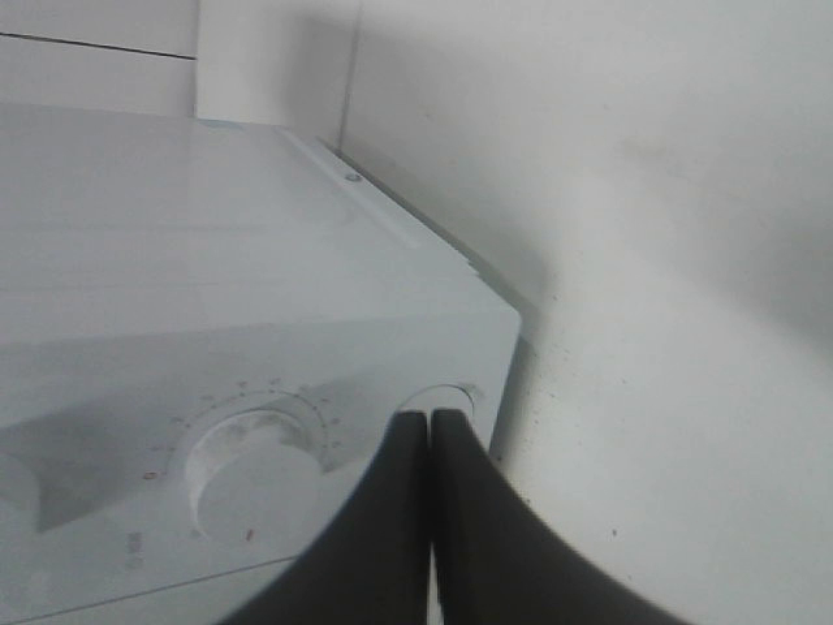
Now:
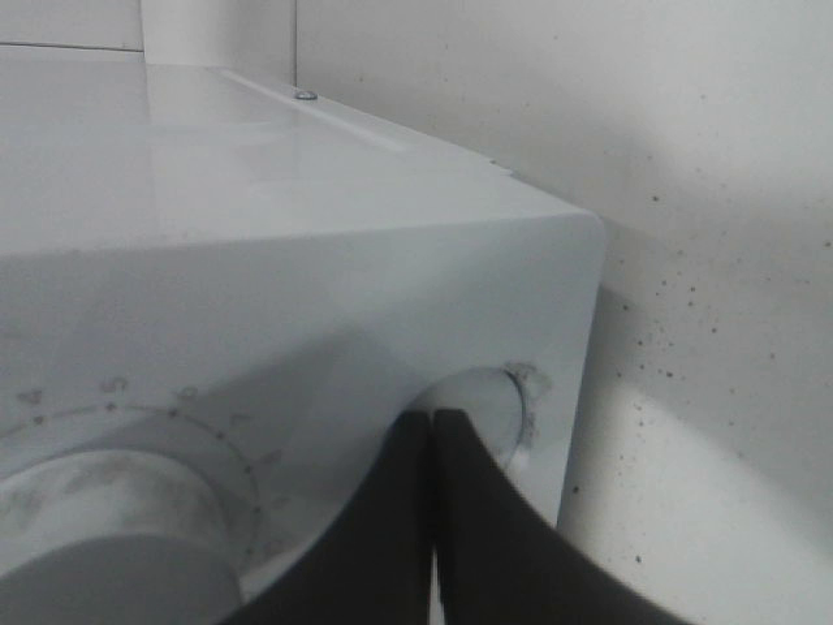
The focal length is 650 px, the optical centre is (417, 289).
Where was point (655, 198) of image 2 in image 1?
[555, 298]
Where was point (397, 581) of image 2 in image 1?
on the gripper
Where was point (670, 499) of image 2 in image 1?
[547, 465]
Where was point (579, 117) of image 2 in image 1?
[522, 238]
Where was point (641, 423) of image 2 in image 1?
[536, 422]
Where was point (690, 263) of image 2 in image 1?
[567, 337]
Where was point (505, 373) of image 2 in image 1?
[459, 388]
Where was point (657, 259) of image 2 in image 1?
[552, 331]
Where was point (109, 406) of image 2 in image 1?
[271, 391]
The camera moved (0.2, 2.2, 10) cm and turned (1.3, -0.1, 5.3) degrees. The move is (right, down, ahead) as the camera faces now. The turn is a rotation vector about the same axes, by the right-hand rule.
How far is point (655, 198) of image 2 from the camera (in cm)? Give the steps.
Same point in image 1: (555, 298)
Lens distortion: small
With the camera's turn undone = (555, 298) rotated by (-1.3, 0.1, -5.3) degrees = (557, 300)
Shift in y = 300 - 198 = 102 px
Pixels from centre = 300 - 289 = 11 px
Depth = (focal length * move down - pixels from centre * move ahead) / shift = (650 * 2.2 - 11 * 10) / 102 = (1430 - 110) / 102 = 1320 / 102 = 12.9 cm
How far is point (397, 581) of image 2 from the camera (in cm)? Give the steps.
Same point in image 1: it moves with the camera, so can't triangulate
Depth by eye ≈ 6.7 cm
